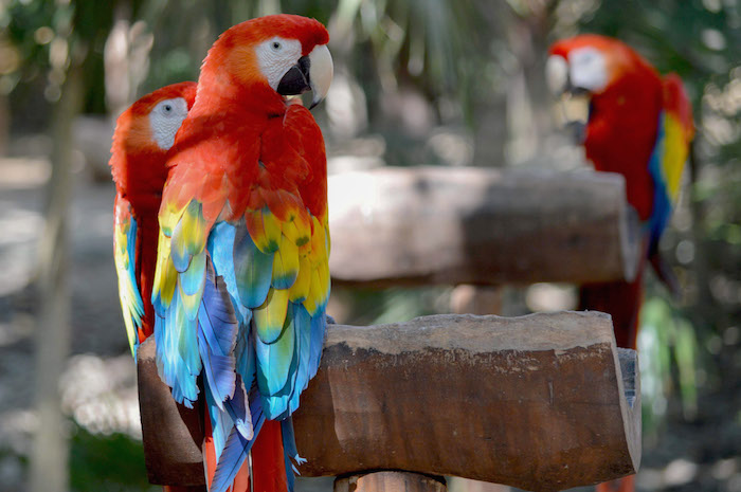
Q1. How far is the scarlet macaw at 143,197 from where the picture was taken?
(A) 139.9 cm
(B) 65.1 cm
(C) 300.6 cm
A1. A

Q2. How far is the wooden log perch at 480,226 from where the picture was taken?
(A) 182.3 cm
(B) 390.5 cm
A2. A

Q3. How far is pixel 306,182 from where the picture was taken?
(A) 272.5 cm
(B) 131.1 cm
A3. B

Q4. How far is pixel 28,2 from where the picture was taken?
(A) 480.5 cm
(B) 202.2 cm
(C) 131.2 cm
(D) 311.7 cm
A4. B

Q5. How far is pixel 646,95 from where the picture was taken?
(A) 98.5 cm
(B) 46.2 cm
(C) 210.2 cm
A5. C

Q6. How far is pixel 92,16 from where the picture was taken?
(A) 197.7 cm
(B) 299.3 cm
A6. A

